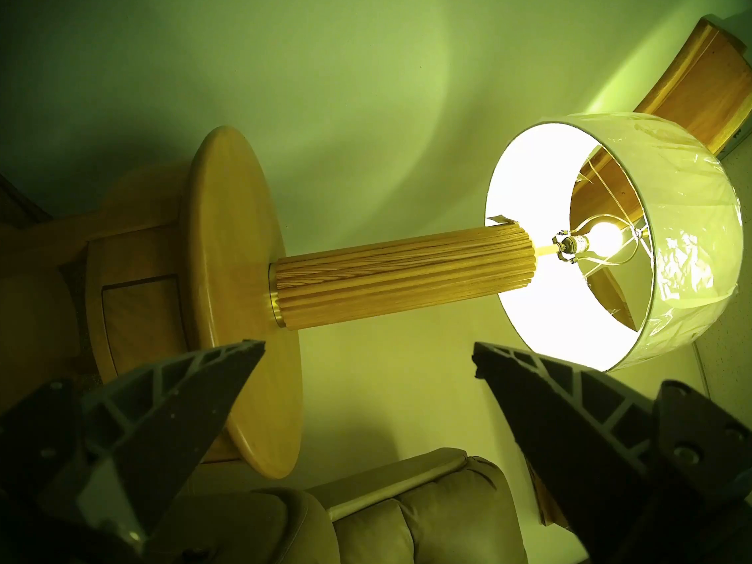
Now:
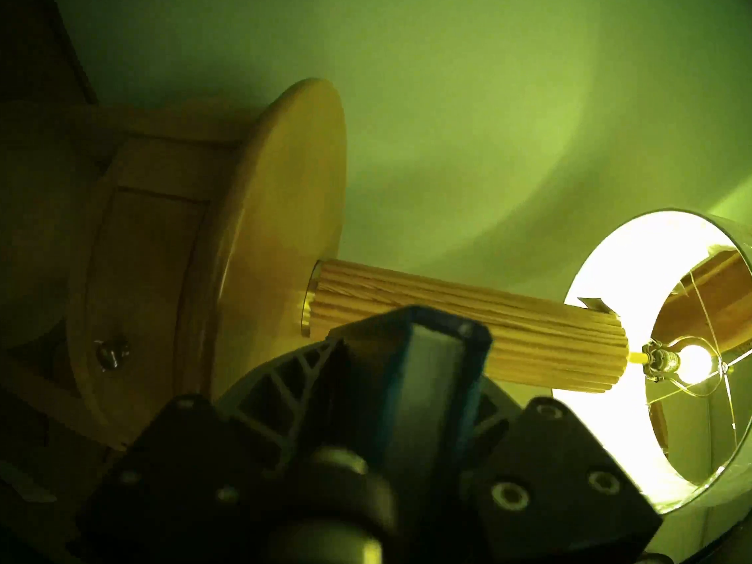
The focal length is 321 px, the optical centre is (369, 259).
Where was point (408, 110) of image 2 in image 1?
[298, 101]
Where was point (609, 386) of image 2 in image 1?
[529, 280]
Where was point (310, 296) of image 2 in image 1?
[274, 295]
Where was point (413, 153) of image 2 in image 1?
[317, 134]
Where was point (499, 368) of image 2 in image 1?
[440, 296]
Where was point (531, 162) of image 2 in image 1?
[420, 110]
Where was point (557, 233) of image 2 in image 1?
[465, 158]
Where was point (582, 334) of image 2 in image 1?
[493, 249]
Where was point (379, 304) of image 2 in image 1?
[330, 282]
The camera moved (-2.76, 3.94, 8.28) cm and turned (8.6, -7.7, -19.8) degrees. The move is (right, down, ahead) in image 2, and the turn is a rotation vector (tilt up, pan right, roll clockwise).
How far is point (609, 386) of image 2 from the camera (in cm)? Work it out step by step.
Match in image 1: (529, 280)
Lens distortion: too large to triangulate
Estimated depth ≈ 38.6 cm
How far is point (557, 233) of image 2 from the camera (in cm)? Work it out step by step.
Match in image 1: (465, 158)
Lens distortion: too large to triangulate
Estimated depth ≈ 73.7 cm
